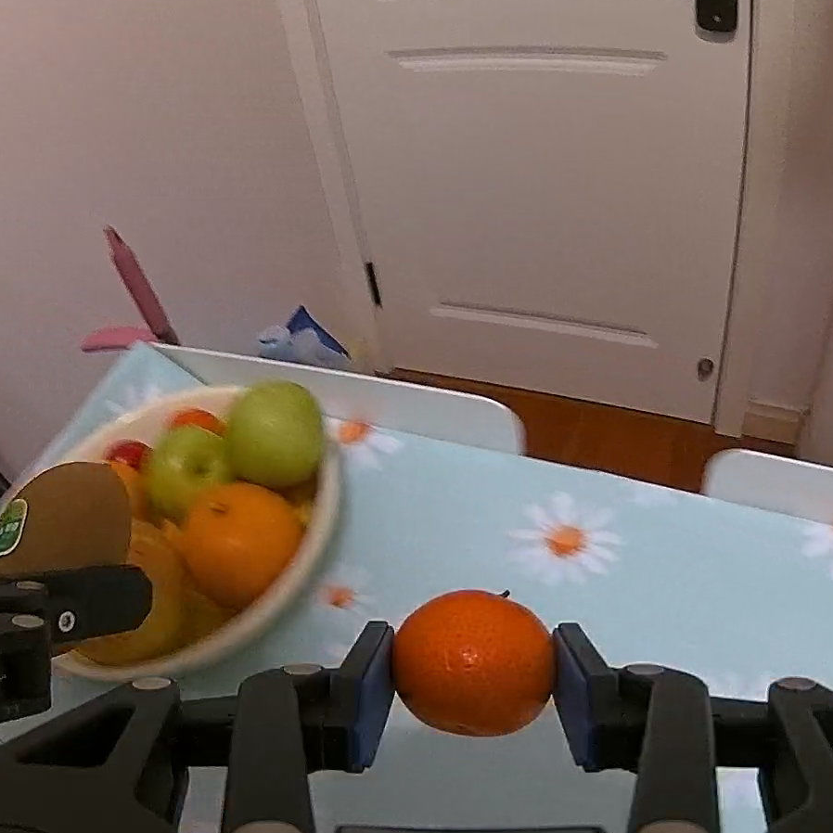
- A mislabeled point sits on the large round green fruit at (275, 425) although it was supposed to mark the orange at (470, 659). Is the mistake an offset to the right or left?
- Left
- If this photo were mirrored horizontally, which would appear on the left, the large round green fruit at (275, 425) or the orange at (470, 659)?
- The orange
- If a waterline drawn on the image rose steadily from its bottom edge, which of the large round green fruit at (275, 425) or the orange at (470, 659) would it reach last?
- The large round green fruit
